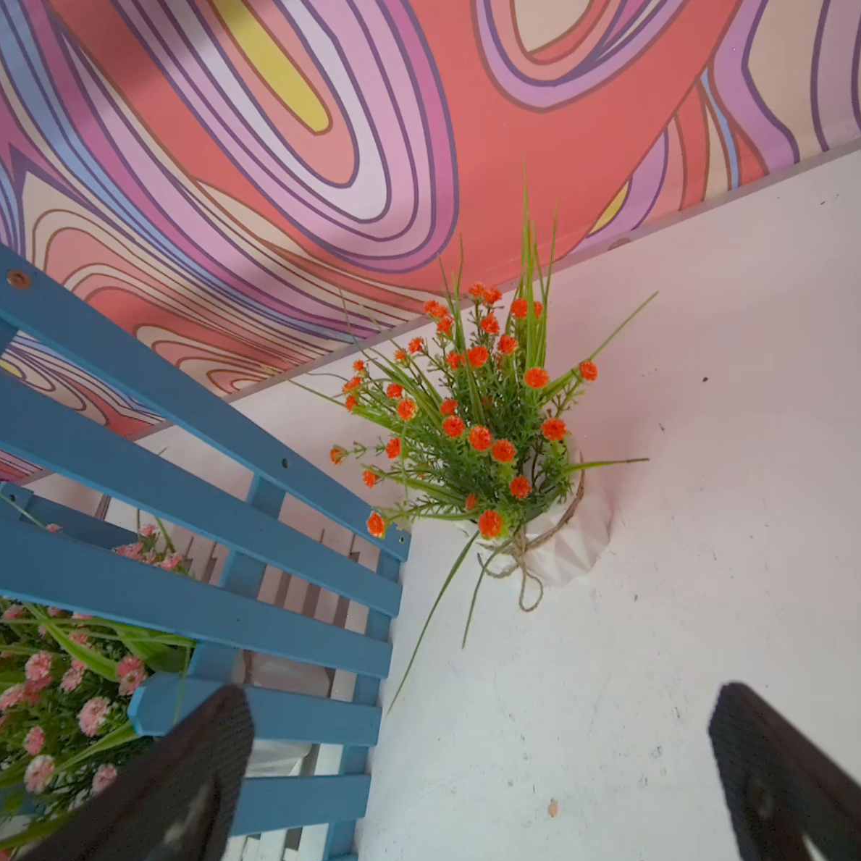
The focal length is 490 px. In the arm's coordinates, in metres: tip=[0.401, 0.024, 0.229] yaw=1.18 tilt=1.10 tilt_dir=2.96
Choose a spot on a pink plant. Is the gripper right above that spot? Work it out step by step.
Pink plant: pixel (43, 765)
Where the gripper would land: (637, 763)
Error right in the picture ≈ -0.236 m
Error up in the picture ≈ -0.007 m
Picture right, in the arm's axes = (cos(yaw), sin(yaw)) = (cos(1.18), sin(1.18)) = (0.381, 0.925)
Picture up, in the arm's axes = (-sin(yaw), cos(yaw)) = (-0.925, 0.381)
Move = error right · picture right + error up · picture up = -0.236 · (0.381, 0.925) + (-0.007) · (-0.925, 0.381) = (-0.083, -0.221) m
Goal = tip + move = (0.401, 0.024) + (-0.083, -0.221) = (0.318, -0.197) m
Length of the move = √((-0.083)² + (-0.221)²) = 0.236 m
Lined up (within 0.02 m)? 0.236 ≥ 0.02, so no
